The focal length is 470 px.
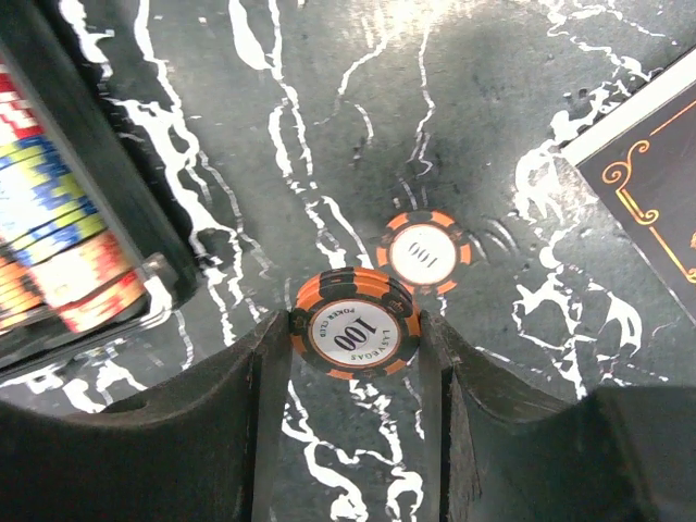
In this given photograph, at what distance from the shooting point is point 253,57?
0.616ft

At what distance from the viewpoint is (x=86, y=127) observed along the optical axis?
191 mm

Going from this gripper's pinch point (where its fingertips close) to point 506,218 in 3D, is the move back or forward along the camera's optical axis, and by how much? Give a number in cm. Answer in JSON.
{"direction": "forward", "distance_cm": 4.0}

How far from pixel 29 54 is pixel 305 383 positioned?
0.184m

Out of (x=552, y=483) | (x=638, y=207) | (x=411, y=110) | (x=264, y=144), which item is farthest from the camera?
(x=264, y=144)

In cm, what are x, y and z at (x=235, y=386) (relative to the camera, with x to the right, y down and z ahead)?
(-2.1, 2.4, 9.0)

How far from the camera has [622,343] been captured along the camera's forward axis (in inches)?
7.82

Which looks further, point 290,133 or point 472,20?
point 290,133

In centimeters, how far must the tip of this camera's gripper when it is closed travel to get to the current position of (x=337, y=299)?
1.4

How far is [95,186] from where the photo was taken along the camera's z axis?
0.187 metres

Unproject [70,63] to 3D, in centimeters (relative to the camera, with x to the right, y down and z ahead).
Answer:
(-11.0, -7.9, 19.5)

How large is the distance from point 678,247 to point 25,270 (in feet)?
0.831

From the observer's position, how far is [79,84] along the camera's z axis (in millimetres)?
196

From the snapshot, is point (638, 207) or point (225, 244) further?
point (225, 244)

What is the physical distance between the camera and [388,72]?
17.8 cm

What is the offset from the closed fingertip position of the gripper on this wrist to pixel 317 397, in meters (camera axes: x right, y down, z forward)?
(-0.018, 0.054, 0.104)

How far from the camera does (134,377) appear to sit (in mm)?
281

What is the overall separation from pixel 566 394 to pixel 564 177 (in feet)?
0.345

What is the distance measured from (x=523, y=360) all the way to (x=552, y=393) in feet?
0.077

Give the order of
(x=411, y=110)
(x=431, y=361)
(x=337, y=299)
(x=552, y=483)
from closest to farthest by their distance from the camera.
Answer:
(x=552, y=483) < (x=431, y=361) < (x=337, y=299) < (x=411, y=110)

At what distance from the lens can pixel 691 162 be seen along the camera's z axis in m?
0.149

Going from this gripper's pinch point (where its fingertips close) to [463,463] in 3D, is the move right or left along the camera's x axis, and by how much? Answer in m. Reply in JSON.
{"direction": "right", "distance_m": 0.018}

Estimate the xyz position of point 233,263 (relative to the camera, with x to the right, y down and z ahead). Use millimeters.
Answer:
(-55, 1, 231)

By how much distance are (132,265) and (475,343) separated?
155 millimetres

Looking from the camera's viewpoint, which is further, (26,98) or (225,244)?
(225,244)

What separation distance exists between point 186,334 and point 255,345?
161mm

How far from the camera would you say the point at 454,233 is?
0.644ft
